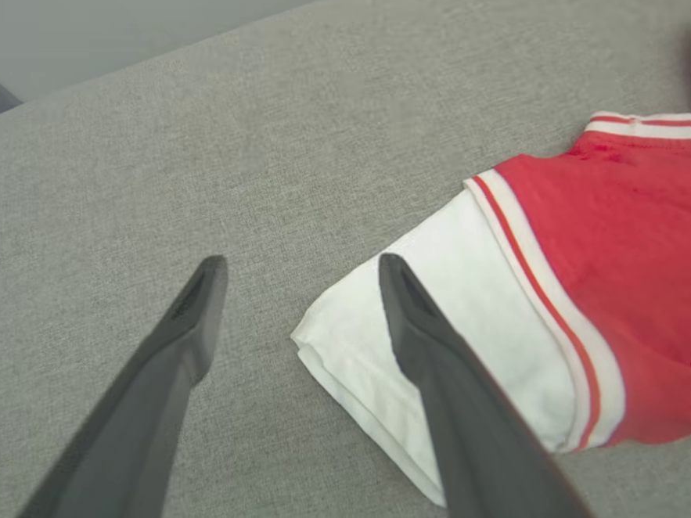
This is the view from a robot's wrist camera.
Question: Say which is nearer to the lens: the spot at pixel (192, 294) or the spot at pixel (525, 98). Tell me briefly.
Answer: The spot at pixel (192, 294), by the look of it.

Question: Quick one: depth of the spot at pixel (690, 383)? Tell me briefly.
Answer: About 166mm.

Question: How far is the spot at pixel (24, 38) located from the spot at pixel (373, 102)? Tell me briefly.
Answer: They're about 465mm apart.

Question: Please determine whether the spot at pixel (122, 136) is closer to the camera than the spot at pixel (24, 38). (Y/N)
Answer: Y

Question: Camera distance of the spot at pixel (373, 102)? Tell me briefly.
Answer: Close to 234mm.

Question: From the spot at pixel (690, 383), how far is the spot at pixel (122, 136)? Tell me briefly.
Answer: 315mm or so.

